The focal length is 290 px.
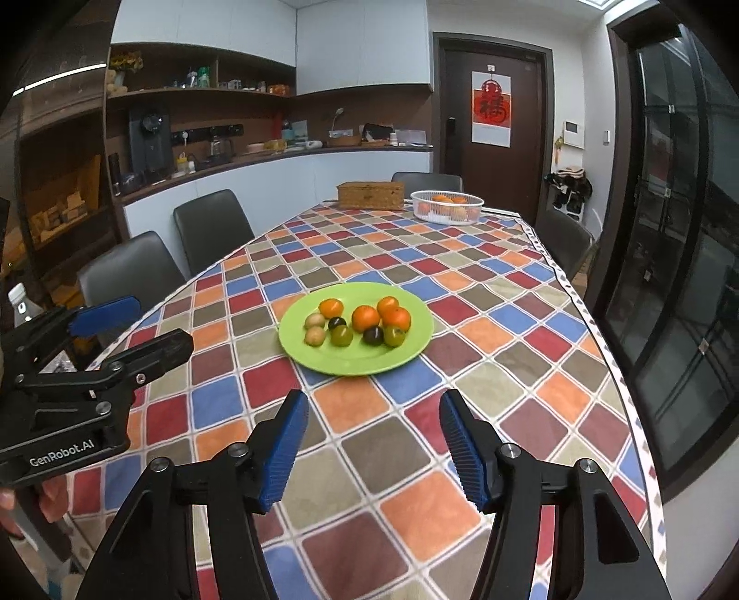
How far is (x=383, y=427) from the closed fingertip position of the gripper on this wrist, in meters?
0.166

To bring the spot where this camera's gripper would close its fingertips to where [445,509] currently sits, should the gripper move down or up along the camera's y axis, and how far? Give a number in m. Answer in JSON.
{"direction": "down", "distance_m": 0.129}

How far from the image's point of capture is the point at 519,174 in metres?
1.975

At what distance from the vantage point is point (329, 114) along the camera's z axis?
6.262 ft

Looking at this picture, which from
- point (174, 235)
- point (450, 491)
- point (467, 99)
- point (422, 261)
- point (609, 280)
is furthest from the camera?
point (467, 99)

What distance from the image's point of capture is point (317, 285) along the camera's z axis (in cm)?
52.9

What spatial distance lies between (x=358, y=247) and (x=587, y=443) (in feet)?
2.062

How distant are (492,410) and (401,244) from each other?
1.700 ft

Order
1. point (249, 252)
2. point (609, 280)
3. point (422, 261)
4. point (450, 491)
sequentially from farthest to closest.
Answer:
1. point (609, 280)
2. point (249, 252)
3. point (422, 261)
4. point (450, 491)

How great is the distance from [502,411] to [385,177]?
1976 mm

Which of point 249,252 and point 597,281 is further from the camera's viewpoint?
point 597,281

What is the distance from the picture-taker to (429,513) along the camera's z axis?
19.8 cm

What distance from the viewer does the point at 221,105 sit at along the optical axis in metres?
1.318

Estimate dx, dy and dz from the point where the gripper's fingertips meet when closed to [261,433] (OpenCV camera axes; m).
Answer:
(-0.040, 0.003, -0.042)

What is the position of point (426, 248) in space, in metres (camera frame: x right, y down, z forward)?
(0.130, -0.173, 0.687)

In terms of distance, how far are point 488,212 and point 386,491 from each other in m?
1.123

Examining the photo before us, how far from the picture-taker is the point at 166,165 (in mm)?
1054

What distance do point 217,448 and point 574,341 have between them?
0.516 m

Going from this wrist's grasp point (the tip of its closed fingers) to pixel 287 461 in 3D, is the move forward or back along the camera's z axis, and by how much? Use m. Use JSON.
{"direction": "back", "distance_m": 0.040}

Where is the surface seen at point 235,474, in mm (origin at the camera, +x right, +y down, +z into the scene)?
(-39, 45, 65)

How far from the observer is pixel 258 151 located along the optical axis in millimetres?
1593

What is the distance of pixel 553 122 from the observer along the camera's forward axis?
1485mm

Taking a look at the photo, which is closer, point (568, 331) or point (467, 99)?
point (568, 331)

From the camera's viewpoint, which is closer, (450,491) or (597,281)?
(450,491)

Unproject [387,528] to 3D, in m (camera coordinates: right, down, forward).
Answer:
(0.011, 0.174, 0.189)

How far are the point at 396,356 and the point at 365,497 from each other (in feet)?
0.573

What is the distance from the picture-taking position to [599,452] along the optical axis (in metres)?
0.217
